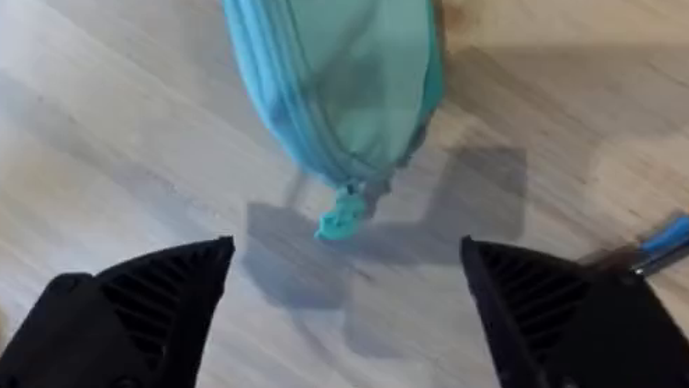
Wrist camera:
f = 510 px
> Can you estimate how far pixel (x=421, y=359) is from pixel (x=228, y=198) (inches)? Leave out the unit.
5.2
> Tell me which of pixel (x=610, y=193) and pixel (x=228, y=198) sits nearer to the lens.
pixel (x=610, y=193)
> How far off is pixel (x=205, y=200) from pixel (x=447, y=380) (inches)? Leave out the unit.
6.2
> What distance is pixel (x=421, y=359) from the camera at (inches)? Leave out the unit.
10.3
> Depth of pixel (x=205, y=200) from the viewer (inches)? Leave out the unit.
10.7
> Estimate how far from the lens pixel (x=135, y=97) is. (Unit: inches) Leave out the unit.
10.5
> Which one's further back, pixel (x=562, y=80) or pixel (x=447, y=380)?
pixel (x=447, y=380)
